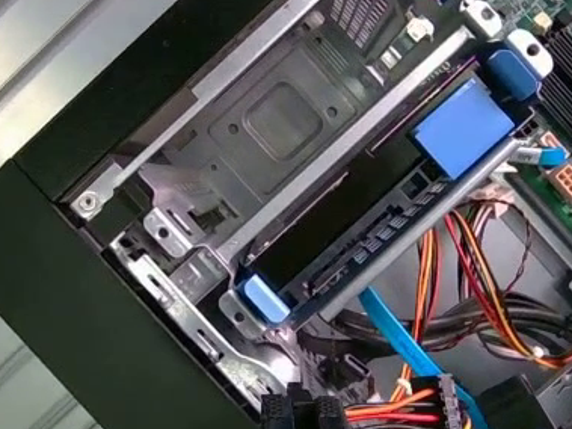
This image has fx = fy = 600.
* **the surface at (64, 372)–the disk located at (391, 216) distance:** 11 cm
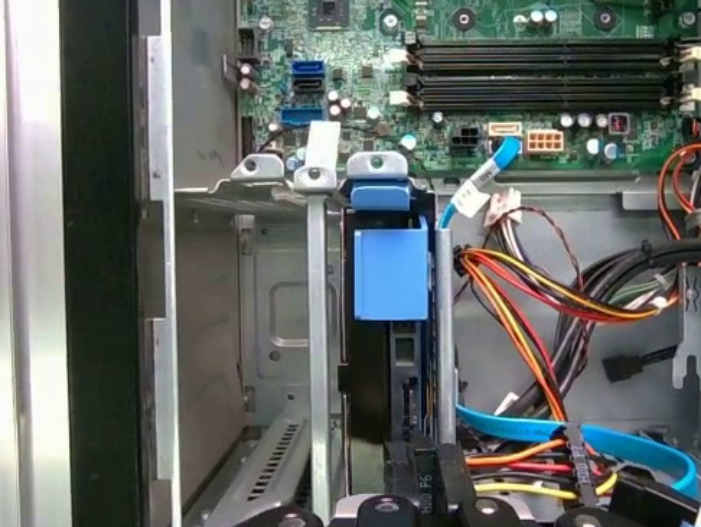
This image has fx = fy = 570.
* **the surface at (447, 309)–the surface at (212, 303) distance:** 14 cm
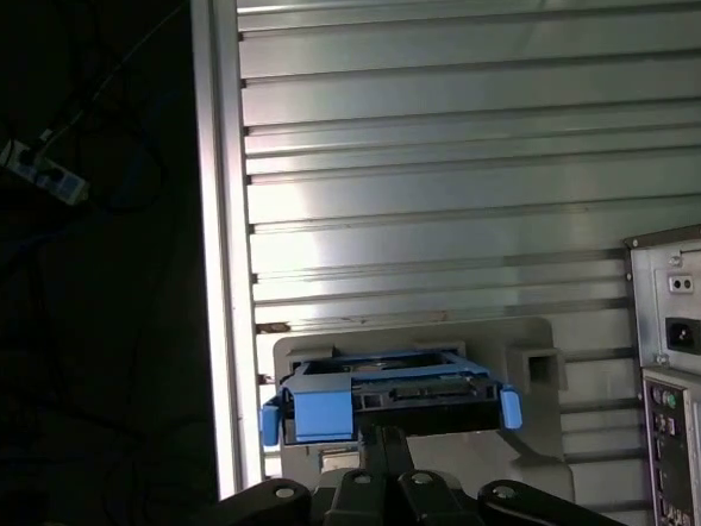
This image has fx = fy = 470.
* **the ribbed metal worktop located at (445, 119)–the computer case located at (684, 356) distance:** 25 cm
